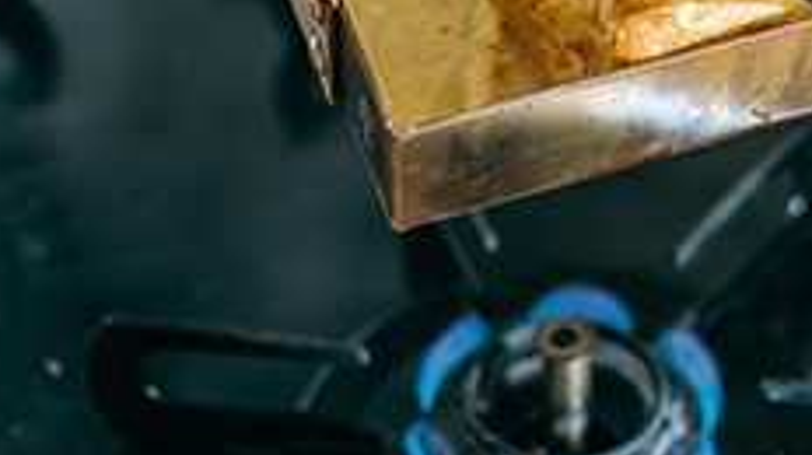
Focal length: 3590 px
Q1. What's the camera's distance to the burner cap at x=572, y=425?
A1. About 83.6 centimeters.

